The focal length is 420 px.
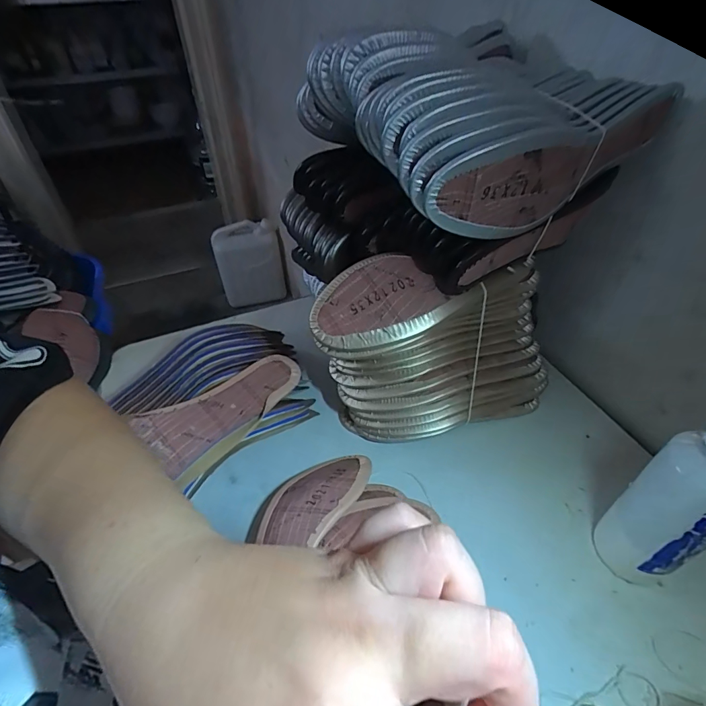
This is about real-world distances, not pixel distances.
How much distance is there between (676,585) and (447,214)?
348 mm

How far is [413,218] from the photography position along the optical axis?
12.68 inches

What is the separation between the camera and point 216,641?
12.9 centimetres

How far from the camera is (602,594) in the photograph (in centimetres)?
33.9

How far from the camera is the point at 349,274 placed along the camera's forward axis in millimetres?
344

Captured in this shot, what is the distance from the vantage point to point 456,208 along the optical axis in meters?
0.258

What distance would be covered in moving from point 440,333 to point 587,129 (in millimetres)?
186

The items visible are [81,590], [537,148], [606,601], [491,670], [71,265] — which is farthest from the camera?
[71,265]

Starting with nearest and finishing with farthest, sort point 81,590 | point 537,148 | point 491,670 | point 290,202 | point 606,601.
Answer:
1. point 491,670
2. point 81,590
3. point 537,148
4. point 606,601
5. point 290,202

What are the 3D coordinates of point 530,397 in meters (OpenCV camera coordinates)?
(0.195, 0.048, 0.458)

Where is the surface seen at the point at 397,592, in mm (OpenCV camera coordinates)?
(14, 76, 132)

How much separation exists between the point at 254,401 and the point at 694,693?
399mm

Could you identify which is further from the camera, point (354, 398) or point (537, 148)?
point (354, 398)

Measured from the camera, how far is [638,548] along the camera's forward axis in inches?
12.33

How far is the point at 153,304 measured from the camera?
6.086 feet

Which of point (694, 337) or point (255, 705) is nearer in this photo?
point (255, 705)

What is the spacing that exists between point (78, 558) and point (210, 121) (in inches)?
73.30

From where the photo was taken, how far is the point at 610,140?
0.922ft

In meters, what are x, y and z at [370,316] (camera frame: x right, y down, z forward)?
(0.014, -0.029, 0.332)

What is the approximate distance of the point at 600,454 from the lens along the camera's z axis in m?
0.423

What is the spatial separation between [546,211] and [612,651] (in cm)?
32.6

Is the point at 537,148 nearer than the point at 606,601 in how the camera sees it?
Yes

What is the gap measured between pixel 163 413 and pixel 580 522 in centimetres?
39.0
